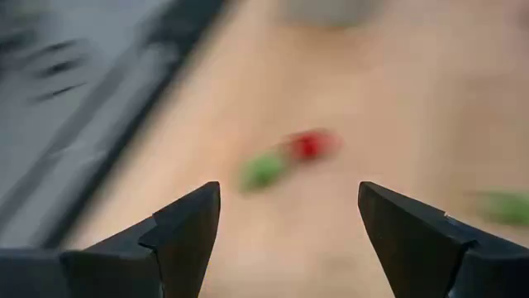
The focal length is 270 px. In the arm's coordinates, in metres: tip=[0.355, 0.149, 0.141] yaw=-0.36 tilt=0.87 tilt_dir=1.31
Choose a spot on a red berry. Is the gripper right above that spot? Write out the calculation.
Red berry: pixel (310, 145)
Where the gripper would land: (299, 254)
Gap right in the image ≈ 0.016 m
Gap up in the image ≈ 0.096 m
Image right, in the arm's axes = (cos(yaw), sin(yaw)) = (cos(-0.36), sin(-0.36)) = (0.936, -0.352)
Image up, in the arm's axes = (-sin(yaw), cos(yaw)) = (0.352, 0.936)
Move = gap right * image right + gap up * image up = 0.016 * (0.936, -0.352) + 0.096 * (0.352, 0.936) = (0.049, 0.084) m
Goal = tip + move = (0.355, 0.149) + (0.049, 0.084) = (0.404, 0.233) m
Distance to move = sqrt(0.049^2 + 0.084^2) = 0.097 m
Lined up (within 0.02 m)? 0.097 >= 0.02, so no
